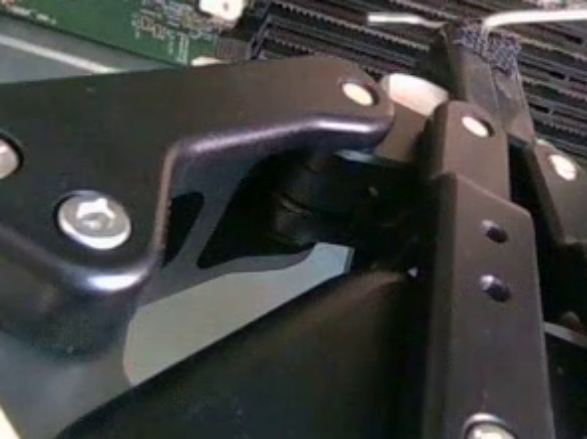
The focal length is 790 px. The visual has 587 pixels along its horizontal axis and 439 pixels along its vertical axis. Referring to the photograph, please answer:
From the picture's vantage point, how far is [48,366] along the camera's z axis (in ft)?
0.241

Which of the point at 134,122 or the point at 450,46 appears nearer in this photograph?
the point at 134,122

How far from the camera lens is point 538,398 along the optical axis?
70 millimetres

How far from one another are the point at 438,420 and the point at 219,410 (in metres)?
0.018

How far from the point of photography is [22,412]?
0.227 ft

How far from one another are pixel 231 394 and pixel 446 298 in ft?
0.074

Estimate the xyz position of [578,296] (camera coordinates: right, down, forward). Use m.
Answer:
(0.035, 0.010, 0.096)

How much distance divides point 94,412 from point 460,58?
0.095 meters

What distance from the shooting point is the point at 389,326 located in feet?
0.270

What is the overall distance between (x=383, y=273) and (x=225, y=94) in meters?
0.030

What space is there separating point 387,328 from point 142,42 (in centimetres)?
14.1

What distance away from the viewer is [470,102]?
0.413ft

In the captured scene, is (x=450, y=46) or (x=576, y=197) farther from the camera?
(x=450, y=46)

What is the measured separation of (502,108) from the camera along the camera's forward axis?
12.9 centimetres

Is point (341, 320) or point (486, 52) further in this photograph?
point (486, 52)

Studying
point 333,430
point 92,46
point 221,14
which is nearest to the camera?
point 333,430

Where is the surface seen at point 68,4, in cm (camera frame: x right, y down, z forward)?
(-5.6, -5.4, 20.0)

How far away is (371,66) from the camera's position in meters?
0.188

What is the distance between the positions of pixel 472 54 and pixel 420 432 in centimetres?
9.2

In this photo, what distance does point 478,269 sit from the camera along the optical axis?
8.3cm

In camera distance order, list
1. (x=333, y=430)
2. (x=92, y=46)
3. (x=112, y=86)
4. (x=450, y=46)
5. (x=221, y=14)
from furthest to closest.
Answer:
1. (x=92, y=46)
2. (x=221, y=14)
3. (x=450, y=46)
4. (x=112, y=86)
5. (x=333, y=430)

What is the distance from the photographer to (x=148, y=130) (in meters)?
0.088

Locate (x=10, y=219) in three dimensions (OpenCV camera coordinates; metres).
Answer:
(-0.024, 0.000, 0.071)
